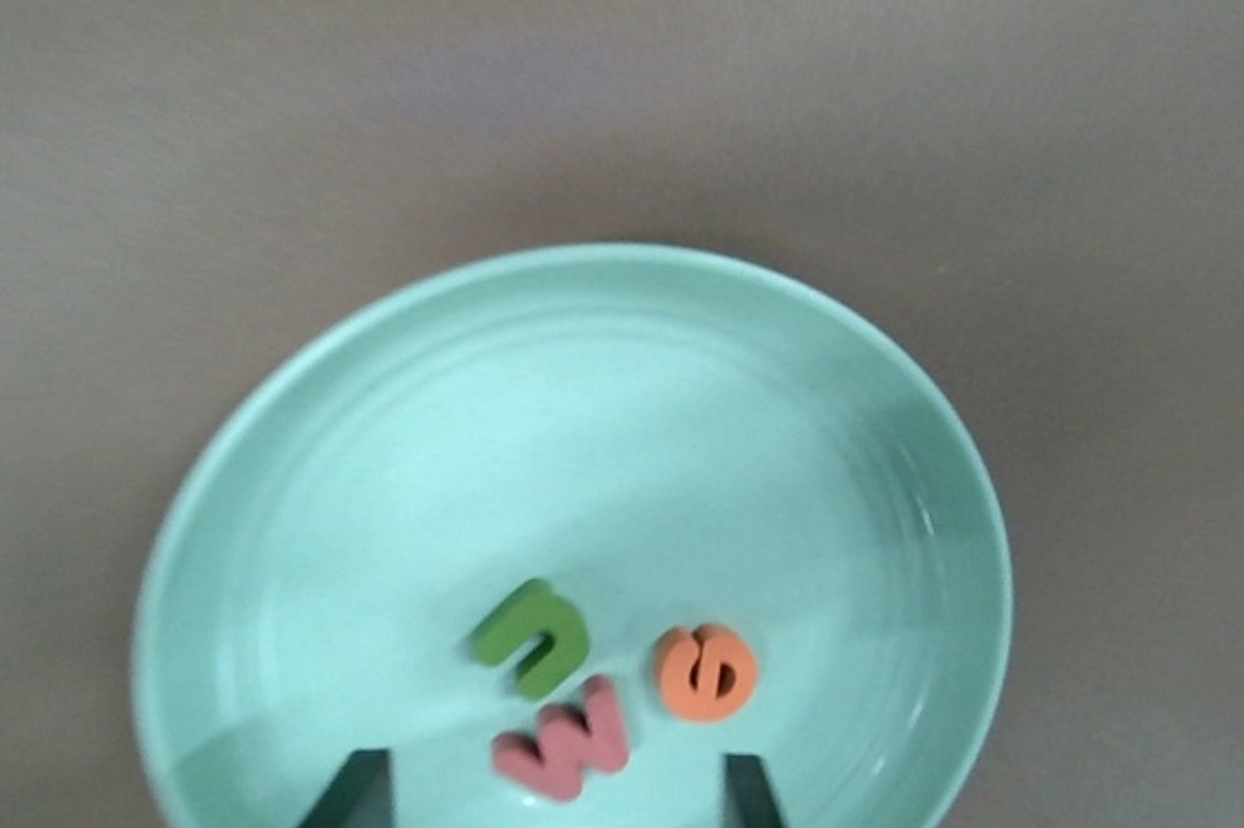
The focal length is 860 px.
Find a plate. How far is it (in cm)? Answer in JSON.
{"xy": [569, 441], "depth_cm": 19.3}
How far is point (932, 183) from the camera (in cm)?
19.8
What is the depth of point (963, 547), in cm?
20.5
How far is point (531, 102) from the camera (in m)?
0.18
